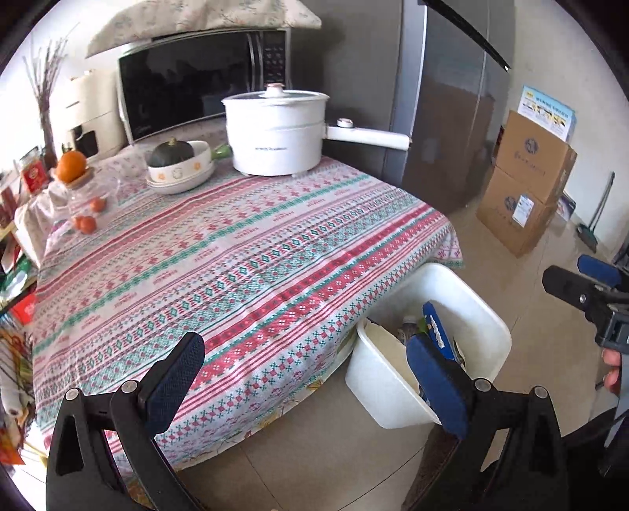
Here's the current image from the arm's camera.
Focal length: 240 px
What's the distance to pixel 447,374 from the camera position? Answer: roughly 69 mm
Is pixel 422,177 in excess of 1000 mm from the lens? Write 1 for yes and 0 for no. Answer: 0
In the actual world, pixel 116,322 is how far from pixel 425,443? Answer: roughly 626 mm
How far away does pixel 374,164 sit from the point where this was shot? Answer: roughly 656 mm
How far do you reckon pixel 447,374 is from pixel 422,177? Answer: roughly 723 mm
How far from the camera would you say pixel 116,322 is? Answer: roughly 240 mm
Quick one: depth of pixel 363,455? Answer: roughly 377 mm
